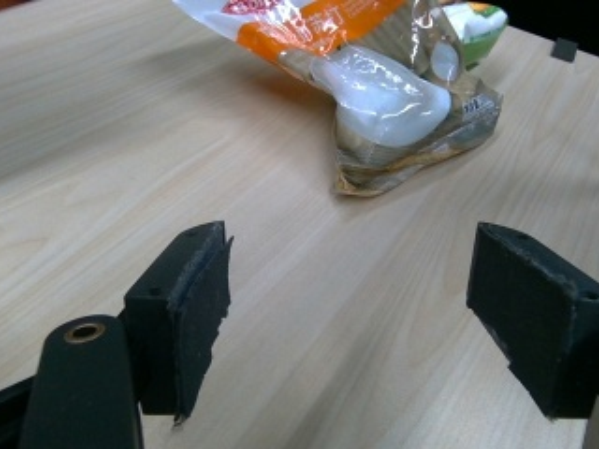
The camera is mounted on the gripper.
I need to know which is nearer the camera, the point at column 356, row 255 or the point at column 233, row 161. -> point at column 356, row 255
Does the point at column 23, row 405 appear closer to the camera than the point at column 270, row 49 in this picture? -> Yes
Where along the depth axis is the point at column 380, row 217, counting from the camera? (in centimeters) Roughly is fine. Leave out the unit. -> 22
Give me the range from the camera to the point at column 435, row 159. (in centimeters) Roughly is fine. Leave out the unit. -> 25
